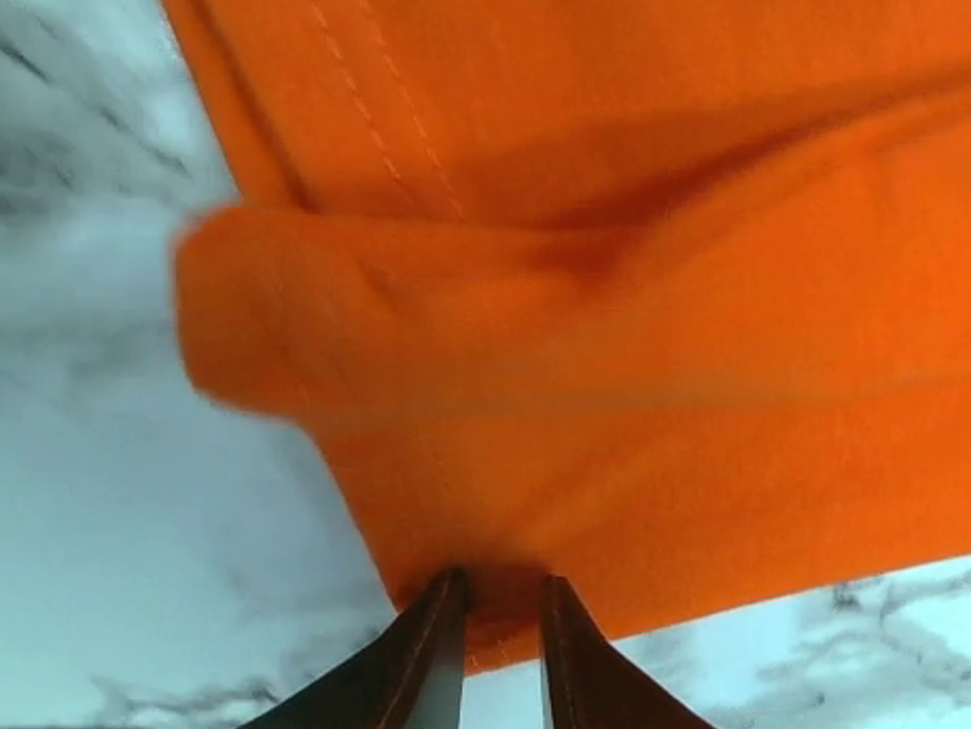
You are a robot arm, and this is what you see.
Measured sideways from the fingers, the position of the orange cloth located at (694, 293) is 3.1 cm to the right.
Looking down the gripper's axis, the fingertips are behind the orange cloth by 2.5 cm.
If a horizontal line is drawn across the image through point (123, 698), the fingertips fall above it.
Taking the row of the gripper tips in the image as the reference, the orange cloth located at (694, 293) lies above it.
